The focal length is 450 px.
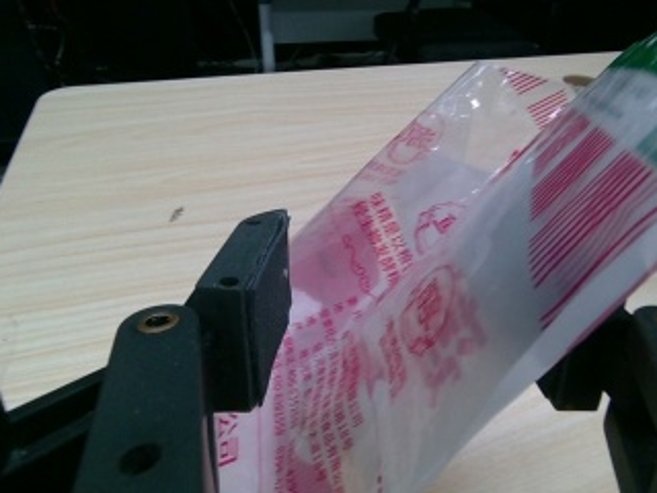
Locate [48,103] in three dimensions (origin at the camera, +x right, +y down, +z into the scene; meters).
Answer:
(-0.242, -0.124, 0.405)

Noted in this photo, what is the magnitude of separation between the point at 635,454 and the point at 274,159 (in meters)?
0.313

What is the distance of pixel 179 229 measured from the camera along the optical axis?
28.5 cm

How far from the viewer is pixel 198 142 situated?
1.181 ft

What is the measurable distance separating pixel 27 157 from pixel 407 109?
0.309 meters

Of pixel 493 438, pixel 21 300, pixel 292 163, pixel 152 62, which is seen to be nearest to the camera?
pixel 493 438

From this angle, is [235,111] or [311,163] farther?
[235,111]

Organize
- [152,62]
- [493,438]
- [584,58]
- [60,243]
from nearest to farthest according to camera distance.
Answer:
[493,438] → [60,243] → [584,58] → [152,62]

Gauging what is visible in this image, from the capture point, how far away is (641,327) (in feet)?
0.212

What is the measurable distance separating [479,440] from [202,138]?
0.297 m

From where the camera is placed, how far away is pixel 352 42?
5.232 ft

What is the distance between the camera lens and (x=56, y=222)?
0.287 metres

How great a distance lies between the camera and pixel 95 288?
0.249m

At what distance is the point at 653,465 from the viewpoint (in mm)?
58

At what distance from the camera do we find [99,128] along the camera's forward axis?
0.374m

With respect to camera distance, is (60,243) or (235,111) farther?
(235,111)

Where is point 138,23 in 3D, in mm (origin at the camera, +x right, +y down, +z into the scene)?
(-605, -714, 1471)

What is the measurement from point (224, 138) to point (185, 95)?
91 mm

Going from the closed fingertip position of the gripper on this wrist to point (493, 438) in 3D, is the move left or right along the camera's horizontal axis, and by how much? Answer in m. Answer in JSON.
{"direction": "right", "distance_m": 0.053}

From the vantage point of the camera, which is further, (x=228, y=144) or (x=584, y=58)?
(x=584, y=58)

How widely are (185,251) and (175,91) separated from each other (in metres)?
0.224

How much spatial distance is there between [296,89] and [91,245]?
0.251 m

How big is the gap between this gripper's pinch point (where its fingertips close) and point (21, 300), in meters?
0.220

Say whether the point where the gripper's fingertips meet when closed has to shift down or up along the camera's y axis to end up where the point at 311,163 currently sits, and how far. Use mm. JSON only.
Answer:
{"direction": "up", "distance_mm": 71}

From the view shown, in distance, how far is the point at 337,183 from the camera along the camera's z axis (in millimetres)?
322

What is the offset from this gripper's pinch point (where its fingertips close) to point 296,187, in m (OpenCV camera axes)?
(-0.040, -0.049, 0.205)

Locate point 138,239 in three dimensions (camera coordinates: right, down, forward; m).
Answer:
(-0.113, -0.004, 0.277)
